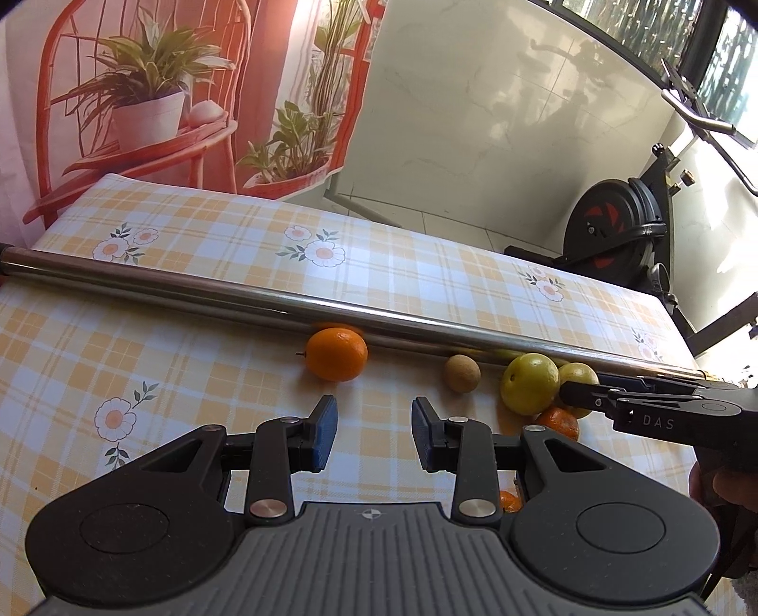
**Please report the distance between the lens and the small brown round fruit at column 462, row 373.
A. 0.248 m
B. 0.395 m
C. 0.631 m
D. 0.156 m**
A

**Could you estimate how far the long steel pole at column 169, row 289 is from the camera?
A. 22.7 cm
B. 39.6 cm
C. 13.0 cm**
A

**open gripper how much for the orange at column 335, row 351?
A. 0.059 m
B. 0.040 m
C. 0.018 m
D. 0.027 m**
B

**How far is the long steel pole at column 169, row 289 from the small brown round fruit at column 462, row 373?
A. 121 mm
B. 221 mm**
B

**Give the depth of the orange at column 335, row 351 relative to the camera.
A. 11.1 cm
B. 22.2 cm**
B

